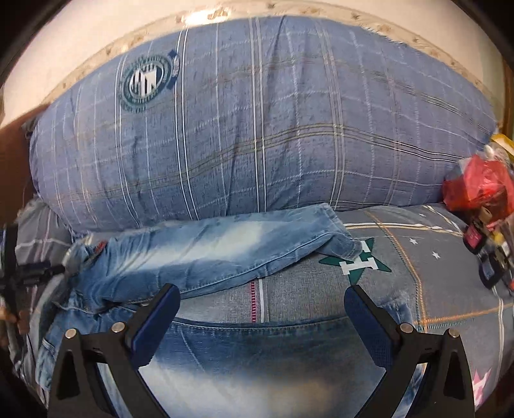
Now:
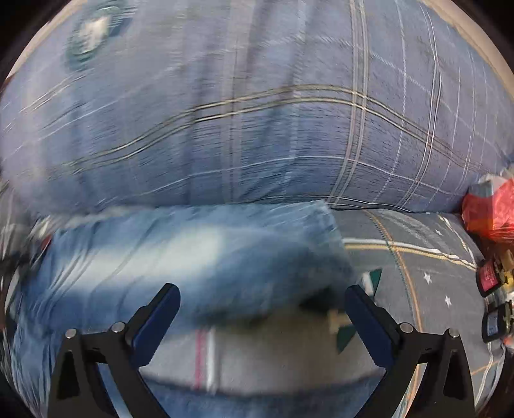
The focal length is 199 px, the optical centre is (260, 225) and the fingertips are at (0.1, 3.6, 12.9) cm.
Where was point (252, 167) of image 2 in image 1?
[275, 184]
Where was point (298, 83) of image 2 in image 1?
[298, 125]
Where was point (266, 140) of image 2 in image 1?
[282, 164]
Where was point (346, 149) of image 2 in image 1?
[335, 164]
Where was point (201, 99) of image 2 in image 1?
[238, 140]
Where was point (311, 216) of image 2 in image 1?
[318, 212]
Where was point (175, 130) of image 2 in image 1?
[221, 161]
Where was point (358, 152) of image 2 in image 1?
[343, 164]
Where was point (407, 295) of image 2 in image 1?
[397, 251]
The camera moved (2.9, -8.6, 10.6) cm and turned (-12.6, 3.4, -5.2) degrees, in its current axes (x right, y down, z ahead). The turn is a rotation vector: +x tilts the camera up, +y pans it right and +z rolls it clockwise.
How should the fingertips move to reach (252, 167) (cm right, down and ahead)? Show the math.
Match in image 1: (275, 184)
Lens distortion: small
Corrected for the turn = (275, 184) rotated by (12.6, -3.4, 5.2) degrees = (270, 137)
Disparity in y = 137 - 167 = -30 px
Pixels from centre = 137 - 225 = -88 px
Depth = (focal length × move down - pixels from centre × move ahead) / disparity = (199 × (-8.6) - (-88) × 10.6) / (-30) = (-1711.4 - (-932.8)) / (-30) = -778.6 / (-30) = 26.0 cm
Right of the camera ≈ -1.1 cm
Down from the camera ≈ -7.8 cm
From the fingertips = (right, down, depth) - fingertips = (-1.1, -7.8, 26.0) - (0.1, 3.6, 12.9) = (-1.2, -11.4, 13.1) cm
Would the fingertips close on that exact spot? no
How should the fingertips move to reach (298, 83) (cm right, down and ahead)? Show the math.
Match in image 1: (298, 125)
Lens distortion: too large to triangulate
Depth by eye ≈ 18.9 cm
Right of the camera ≈ 4.5 cm
Down from the camera ≈ -17.0 cm
From the fingertips = (right, down, depth) - fingertips = (4.5, -17.0, 18.9) - (0.1, 3.6, 12.9) = (4.4, -20.6, 6.0) cm
Would the fingertips close on that exact spot? no
